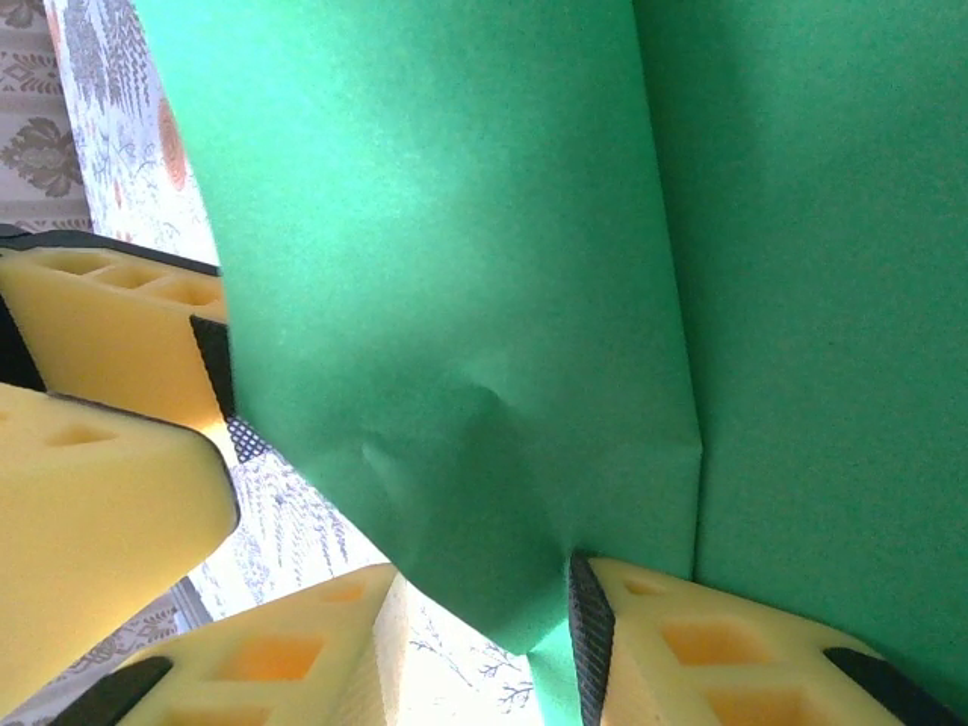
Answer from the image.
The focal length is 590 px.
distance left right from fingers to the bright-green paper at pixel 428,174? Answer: 0.8 cm to the left
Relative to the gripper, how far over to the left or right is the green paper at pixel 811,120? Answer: 3.1 cm to the right
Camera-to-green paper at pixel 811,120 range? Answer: 5.9 cm
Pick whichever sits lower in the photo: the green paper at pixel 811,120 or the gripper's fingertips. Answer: the gripper's fingertips
